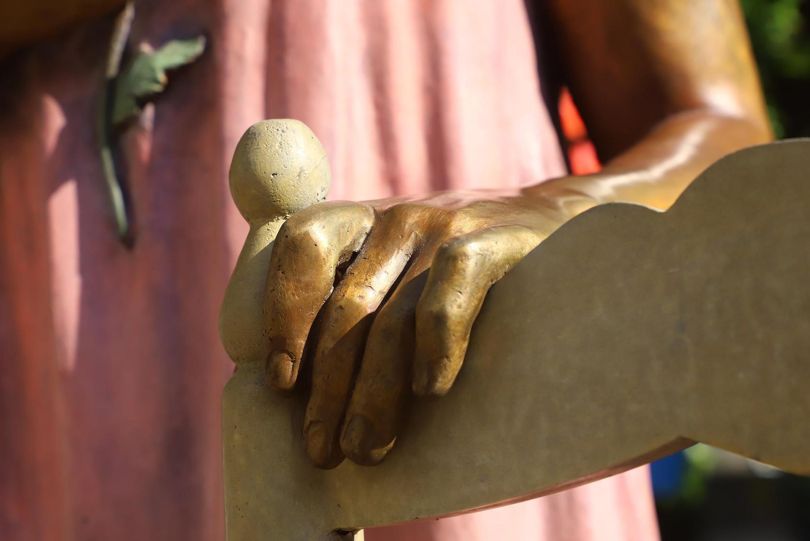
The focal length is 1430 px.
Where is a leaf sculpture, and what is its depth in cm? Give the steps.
Pixel: (150, 75)
Edges: (111, 118), (202, 35)
Apparent size = sqrt((202 - 111)^2 + (118 - 35)^2) = 123 px
Real size: about 5.5 cm
Distance from the camera = focal length * real size / apparent size = 1430 * 5.5 / 123 = 63.9 cm
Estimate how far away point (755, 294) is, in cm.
42.4
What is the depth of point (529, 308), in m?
0.462
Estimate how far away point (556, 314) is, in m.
0.459
